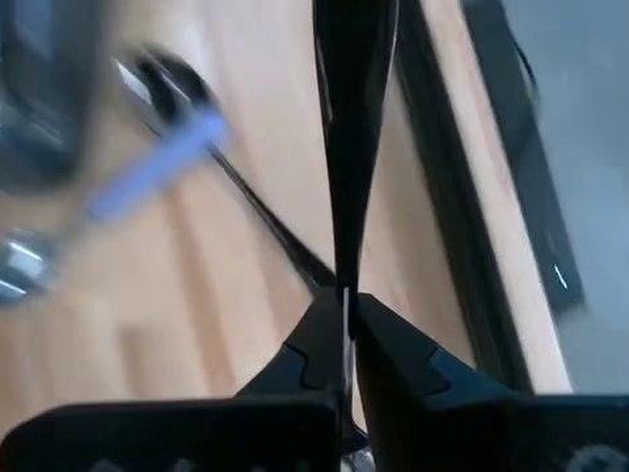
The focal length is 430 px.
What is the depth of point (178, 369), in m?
0.231
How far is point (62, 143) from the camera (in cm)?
23.5
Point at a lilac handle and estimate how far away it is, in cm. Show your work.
Position in the image: (181, 151)
Edges: (94, 217), (223, 118)
Apparent span = √((223 - 94)² + (217 - 118)²) = 163 px
True span ≈ 9.1 cm
Depth = focal length · true span / apparent span = 430 · 9.1 / 163 = 24.0 cm
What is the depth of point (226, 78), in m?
0.236
